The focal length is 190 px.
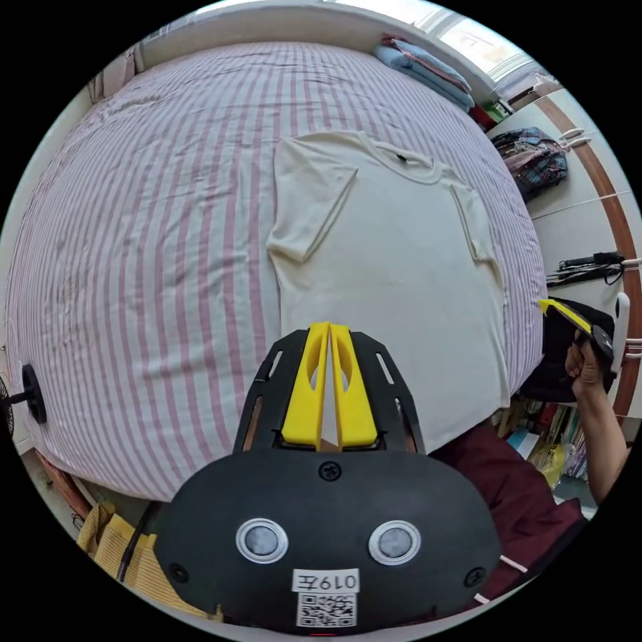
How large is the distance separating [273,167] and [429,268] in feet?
1.30

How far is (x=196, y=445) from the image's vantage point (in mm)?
255

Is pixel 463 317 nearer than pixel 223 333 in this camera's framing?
No

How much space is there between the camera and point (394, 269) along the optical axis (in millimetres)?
341

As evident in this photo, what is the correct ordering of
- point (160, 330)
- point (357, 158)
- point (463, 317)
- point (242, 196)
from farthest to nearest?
point (463, 317), point (357, 158), point (242, 196), point (160, 330)

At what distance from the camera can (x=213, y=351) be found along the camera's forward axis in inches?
10.95

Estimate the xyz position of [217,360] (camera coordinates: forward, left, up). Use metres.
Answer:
(0.280, 0.175, -0.058)

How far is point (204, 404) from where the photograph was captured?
0.27 m

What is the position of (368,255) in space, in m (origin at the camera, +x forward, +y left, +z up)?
(0.329, -0.085, 0.130)

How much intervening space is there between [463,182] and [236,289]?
2.541ft

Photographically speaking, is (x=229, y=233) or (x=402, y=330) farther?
(x=402, y=330)

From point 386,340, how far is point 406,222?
261 mm

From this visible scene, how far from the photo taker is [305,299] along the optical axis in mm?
308

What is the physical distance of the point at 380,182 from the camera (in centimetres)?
34.3

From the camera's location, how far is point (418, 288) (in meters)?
0.35

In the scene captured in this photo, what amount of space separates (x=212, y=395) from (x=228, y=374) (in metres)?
0.05

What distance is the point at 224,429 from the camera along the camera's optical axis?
0.27 meters

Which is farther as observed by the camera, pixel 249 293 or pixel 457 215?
pixel 457 215

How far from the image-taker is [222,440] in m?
0.27

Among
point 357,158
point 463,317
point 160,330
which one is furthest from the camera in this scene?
point 463,317

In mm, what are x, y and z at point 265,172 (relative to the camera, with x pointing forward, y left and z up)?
(296, 116, 310)

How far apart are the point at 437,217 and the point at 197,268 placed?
0.54 meters

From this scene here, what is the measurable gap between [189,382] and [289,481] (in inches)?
12.43
